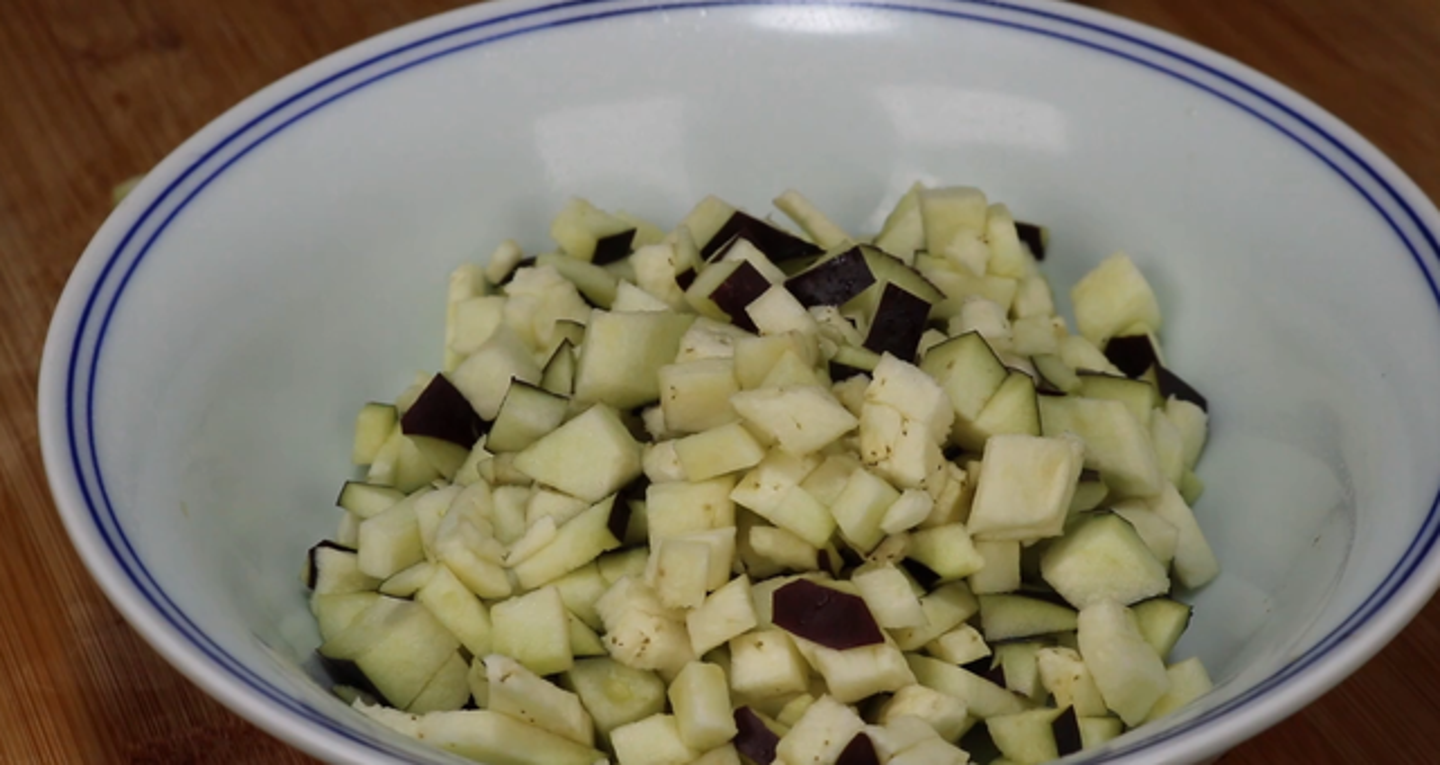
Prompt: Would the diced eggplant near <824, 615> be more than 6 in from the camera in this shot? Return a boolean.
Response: True

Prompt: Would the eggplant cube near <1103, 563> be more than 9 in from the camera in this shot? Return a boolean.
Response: True

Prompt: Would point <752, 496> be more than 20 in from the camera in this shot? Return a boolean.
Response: False

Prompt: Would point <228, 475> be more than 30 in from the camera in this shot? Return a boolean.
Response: False

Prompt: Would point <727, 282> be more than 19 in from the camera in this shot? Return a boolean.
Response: False

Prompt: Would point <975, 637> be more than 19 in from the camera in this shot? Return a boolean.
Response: False

